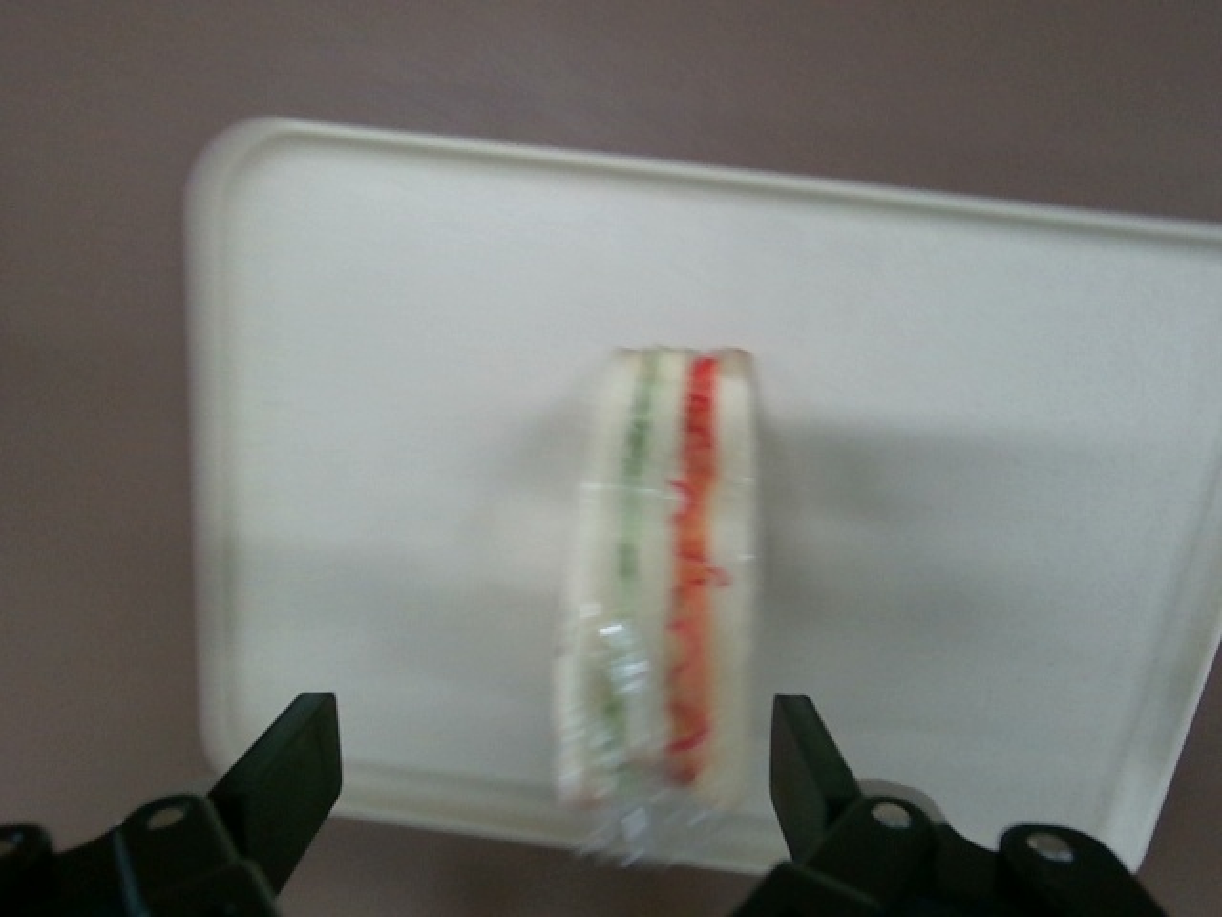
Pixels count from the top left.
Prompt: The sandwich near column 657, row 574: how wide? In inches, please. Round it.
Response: about 2 in

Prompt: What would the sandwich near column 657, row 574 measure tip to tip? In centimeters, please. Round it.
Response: about 14 cm

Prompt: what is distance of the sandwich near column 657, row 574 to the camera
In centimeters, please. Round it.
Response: about 20 cm

